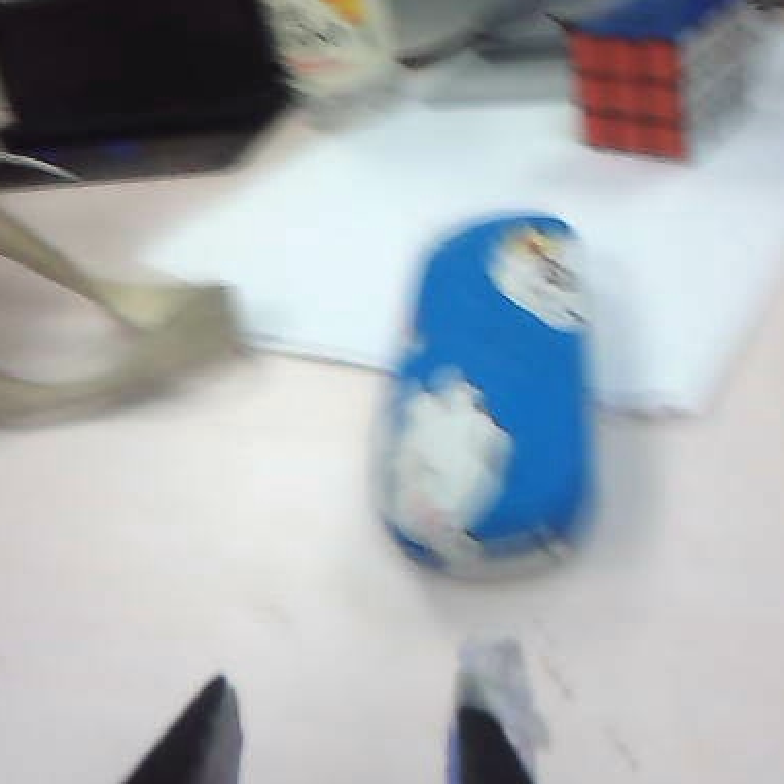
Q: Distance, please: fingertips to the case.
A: ~179 millimetres
